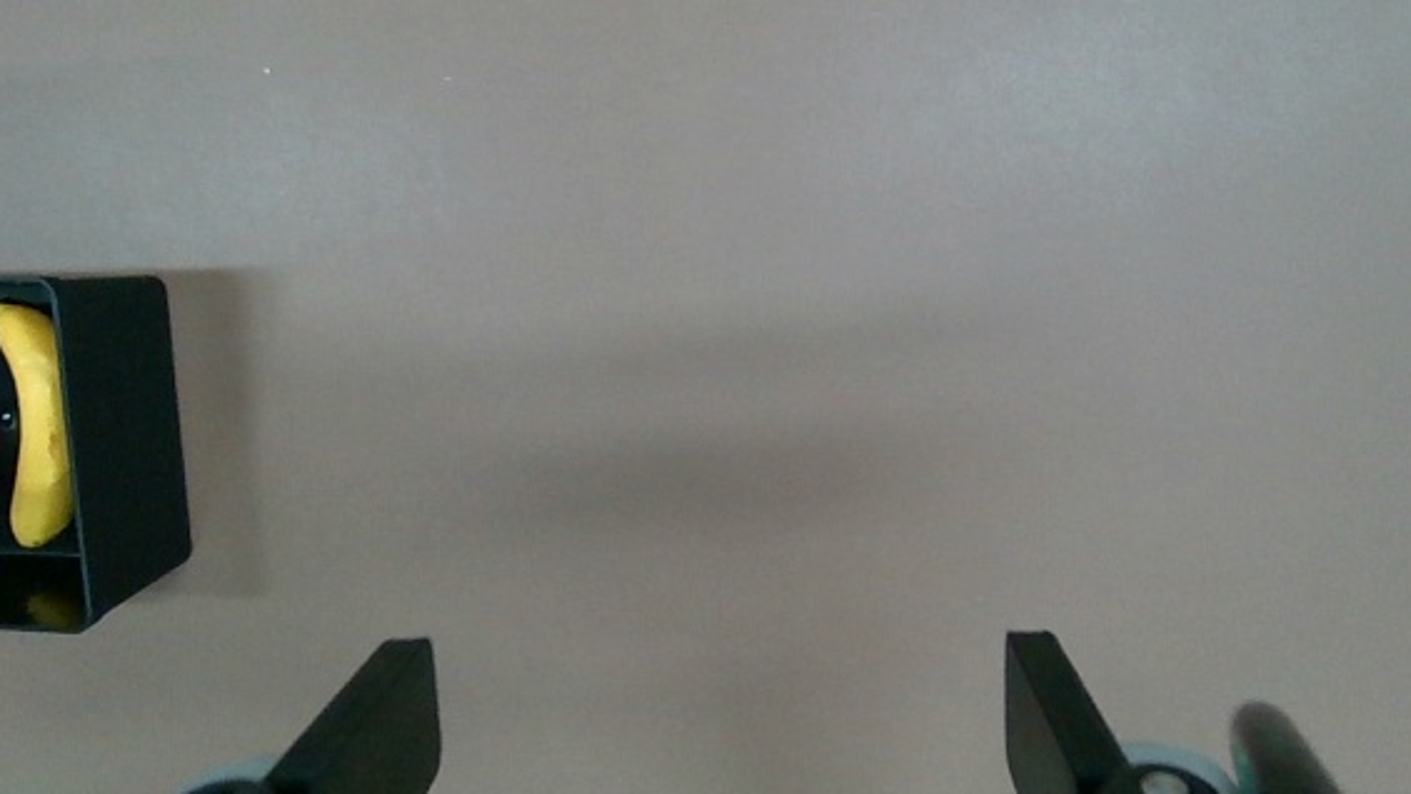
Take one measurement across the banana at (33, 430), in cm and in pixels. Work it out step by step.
True span ≈ 17.9 cm
Edge pixels: (15, 306), (49, 540)
Span in the image = √((49 − 15)² + (540 − 306)²) = 236 px
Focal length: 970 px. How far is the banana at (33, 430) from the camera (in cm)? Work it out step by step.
Distance from the camera = focal length × true span / span in the image = 970 × 17.9 / 236 = 73.6 cm
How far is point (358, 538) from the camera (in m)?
0.72
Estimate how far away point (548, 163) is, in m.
0.66
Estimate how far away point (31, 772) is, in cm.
79.6
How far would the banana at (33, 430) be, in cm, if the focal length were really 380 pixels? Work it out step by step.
Distance from the camera = focal length × true span / span in the image = 380 × 17.9 / 236 = 28.8 cm
